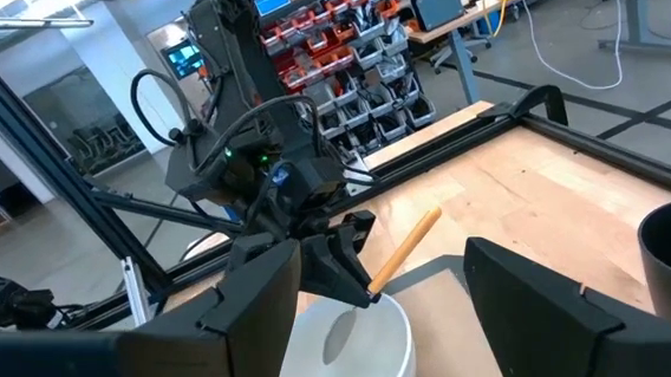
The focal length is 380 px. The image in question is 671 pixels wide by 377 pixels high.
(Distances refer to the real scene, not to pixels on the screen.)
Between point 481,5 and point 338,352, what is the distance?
2.234m

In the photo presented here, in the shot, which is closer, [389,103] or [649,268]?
[649,268]

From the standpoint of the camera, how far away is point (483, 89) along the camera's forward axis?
10.347 feet

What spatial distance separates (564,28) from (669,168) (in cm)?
383.9

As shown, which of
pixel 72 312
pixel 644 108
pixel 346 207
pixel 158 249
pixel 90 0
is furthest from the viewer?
pixel 90 0

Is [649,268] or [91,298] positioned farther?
[91,298]

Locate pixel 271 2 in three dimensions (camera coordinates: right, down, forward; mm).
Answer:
(-335, -968, 1997)

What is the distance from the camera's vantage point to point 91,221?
2.093 ft

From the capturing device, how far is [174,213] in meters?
0.659

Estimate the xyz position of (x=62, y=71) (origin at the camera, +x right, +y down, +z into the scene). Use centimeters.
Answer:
(-339.0, -145.1, 478.3)

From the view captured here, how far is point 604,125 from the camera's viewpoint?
2.011m

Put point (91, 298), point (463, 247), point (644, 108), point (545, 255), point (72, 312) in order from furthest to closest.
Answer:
point (91, 298) → point (644, 108) → point (72, 312) → point (463, 247) → point (545, 255)

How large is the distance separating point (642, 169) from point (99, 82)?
568.4cm

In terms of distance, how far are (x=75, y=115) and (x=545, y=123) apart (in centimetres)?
576.0

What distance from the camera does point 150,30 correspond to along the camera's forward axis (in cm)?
475.3

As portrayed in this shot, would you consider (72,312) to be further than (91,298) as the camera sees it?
No

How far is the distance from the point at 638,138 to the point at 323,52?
1676 mm

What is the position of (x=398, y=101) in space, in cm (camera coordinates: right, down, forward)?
(37.6, -51.9, 226.7)

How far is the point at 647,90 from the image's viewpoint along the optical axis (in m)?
2.110

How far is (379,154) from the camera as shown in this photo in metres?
0.820

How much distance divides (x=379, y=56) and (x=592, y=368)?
2214 millimetres

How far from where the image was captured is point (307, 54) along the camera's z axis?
2229 mm

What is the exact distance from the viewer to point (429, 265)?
489 mm
